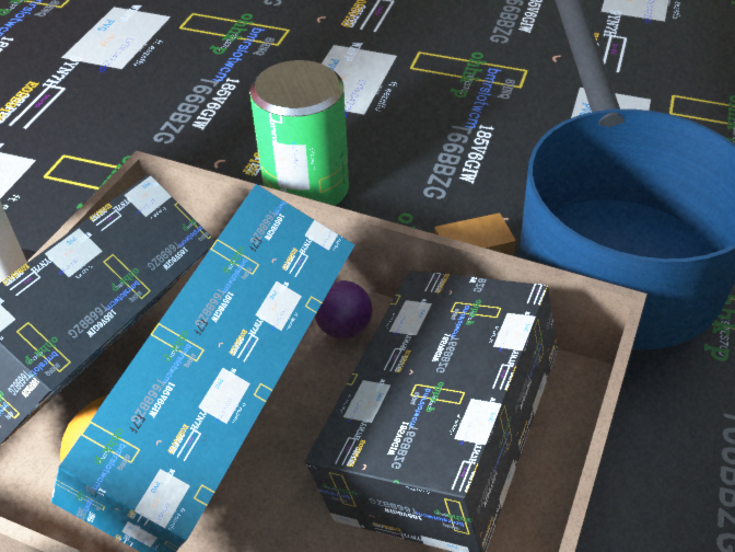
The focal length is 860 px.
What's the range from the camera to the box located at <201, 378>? About 45.9 cm.
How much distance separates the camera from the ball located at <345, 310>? About 61.2 cm.
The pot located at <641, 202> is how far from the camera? About 73.3 cm.
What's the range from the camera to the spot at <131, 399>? About 44.2 cm.
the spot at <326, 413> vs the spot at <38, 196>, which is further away The spot at <38, 196>.
